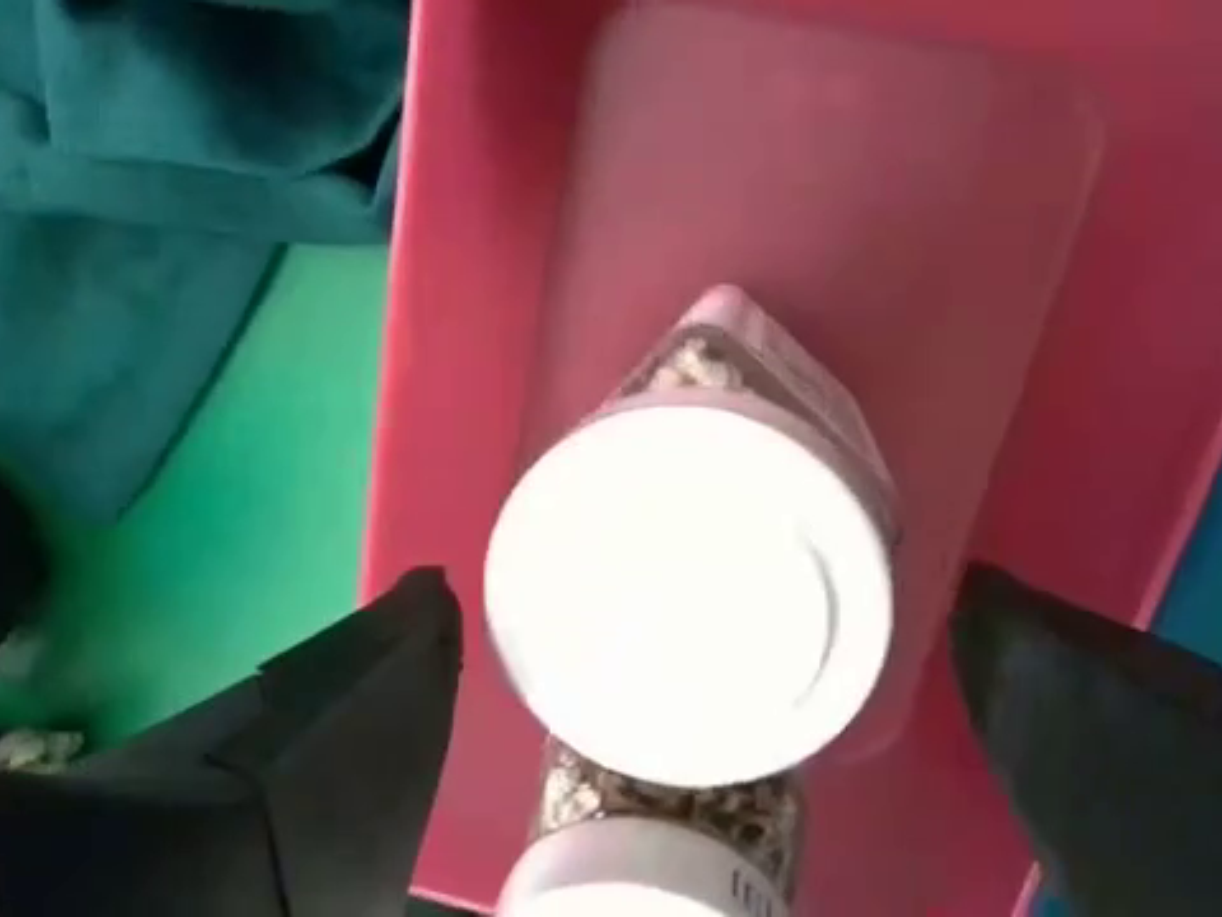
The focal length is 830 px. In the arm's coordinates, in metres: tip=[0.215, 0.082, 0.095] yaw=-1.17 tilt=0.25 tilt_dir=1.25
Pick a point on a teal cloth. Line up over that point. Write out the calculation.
Teal cloth: pixel (75, 154)
Going straight down, the gripper lands at: (705, 610)
Offset right in the image ≈ -0.132 m
Offset up in the image ≈ 0.071 m
Image right, in the arm's axes = (cos(yaw), sin(yaw)) = (cos(-1.17), sin(-1.17)) = (0.390, -0.921)
Image up, in the arm's axes = (-sin(yaw), cos(yaw)) = (0.921, 0.390)
Move = offset right · image right + offset up · image up = -0.132 · (0.390, -0.921) + 0.071 · (0.921, 0.390) = (0.014, 0.149) m
New position = tip + move = (0.215, 0.082) + (0.014, 0.149) = (0.229, 0.231) m
Distance to move = √(0.014² + 0.149²) = 0.150 m
Lined up before moving (within 0.02 m)? 0.150 ≥ 0.02, so no
